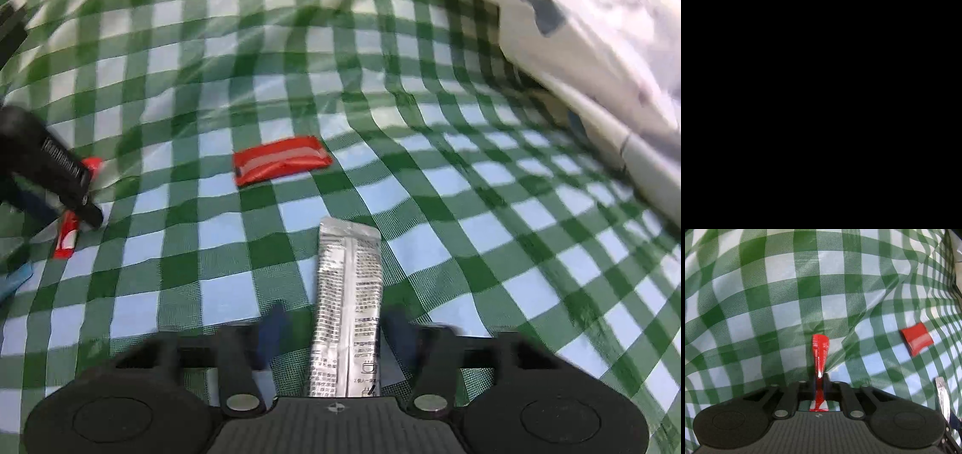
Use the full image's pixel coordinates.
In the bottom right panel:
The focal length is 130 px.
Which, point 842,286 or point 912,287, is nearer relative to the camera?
point 842,286

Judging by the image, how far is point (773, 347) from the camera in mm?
151

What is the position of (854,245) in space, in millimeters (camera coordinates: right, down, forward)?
(45, -129, 125)

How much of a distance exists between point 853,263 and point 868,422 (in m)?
0.17

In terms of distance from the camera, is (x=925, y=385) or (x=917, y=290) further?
(x=917, y=290)

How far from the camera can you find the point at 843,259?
13.4cm

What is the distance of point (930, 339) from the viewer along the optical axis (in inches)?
7.57

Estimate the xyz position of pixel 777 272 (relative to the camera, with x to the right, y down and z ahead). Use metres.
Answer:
(-0.045, -0.077, 0.116)

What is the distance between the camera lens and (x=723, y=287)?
9.6 centimetres

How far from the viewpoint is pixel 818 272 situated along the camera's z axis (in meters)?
0.13

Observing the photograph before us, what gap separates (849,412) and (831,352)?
11.2 cm

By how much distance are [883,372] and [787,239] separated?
0.21 m

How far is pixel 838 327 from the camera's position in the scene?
0.552ft

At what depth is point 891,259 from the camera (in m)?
0.15

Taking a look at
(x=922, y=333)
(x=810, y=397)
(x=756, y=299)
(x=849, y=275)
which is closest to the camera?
(x=810, y=397)

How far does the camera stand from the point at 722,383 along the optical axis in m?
0.14

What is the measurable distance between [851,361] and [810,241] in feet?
0.54

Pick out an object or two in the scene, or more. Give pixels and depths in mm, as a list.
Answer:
- thin red stick packet [821, 347]: 145 mm
- green checked cloth [771, 298]: 130 mm
